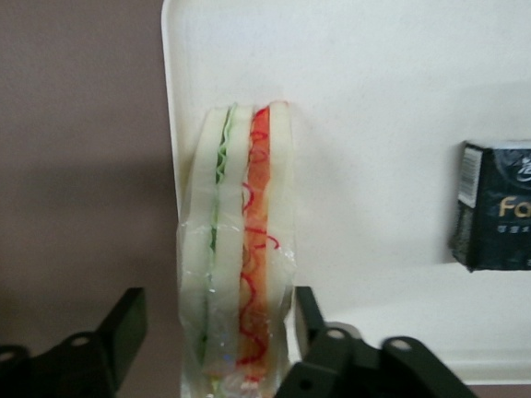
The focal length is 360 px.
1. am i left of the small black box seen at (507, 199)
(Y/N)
Y
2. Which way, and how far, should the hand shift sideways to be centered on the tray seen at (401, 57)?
Compared with the fingertips, the tray sits off to the side by 90 mm right.
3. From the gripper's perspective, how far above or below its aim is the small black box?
Looking through the wrist camera, the vertical separation between the gripper's forward line and the small black box is 37 mm up.
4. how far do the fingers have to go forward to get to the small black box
Along the tool axis, the small black box sits beyond the tool tip by 35 mm.
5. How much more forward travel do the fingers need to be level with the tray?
The gripper's remaining advance to be level with the tray is 57 mm.
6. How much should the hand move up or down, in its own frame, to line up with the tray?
In the tool frame, the up-or-down offset from the tool line to the tray is 115 mm up.
